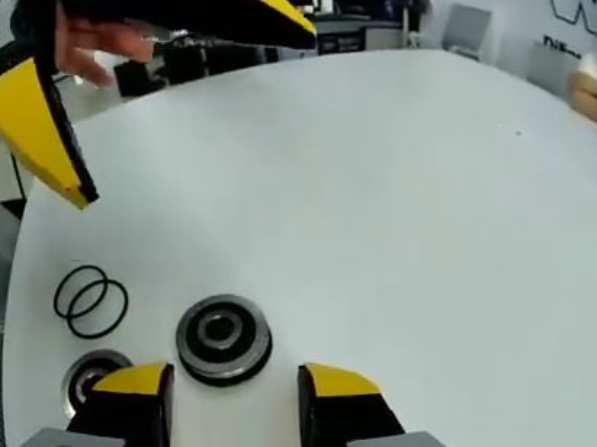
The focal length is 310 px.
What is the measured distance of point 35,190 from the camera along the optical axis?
24.9cm

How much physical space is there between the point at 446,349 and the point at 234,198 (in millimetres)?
179

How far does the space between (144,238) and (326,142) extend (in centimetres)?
19.3

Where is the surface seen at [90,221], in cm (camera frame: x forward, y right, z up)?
(20.9, -16.8, 0.1)

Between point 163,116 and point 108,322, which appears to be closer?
point 108,322

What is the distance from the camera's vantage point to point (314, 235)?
0.654ft

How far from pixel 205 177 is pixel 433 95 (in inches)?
15.54

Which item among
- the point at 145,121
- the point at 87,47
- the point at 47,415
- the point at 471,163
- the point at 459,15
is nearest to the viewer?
the point at 47,415

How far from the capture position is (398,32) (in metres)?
1.871

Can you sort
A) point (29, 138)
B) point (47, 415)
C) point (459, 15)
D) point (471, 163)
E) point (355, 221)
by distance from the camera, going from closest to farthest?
point (29, 138)
point (47, 415)
point (355, 221)
point (471, 163)
point (459, 15)

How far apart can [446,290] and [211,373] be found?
0.443ft

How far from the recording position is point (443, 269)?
0.579ft

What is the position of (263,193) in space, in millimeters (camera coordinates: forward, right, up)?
(233, -26, 23)

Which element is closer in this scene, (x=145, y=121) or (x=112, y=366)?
(x=112, y=366)

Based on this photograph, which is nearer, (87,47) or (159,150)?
(87,47)

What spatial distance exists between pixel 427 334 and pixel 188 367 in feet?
0.390

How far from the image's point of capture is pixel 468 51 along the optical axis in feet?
4.765

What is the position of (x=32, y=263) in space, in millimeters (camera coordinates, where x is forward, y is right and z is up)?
(170, -201, -34)

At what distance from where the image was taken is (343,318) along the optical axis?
153mm

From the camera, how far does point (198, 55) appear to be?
2.844m

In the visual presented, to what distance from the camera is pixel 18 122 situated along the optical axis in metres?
0.063

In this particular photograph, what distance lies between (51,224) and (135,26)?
0.191 m

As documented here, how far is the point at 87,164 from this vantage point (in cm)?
28.4
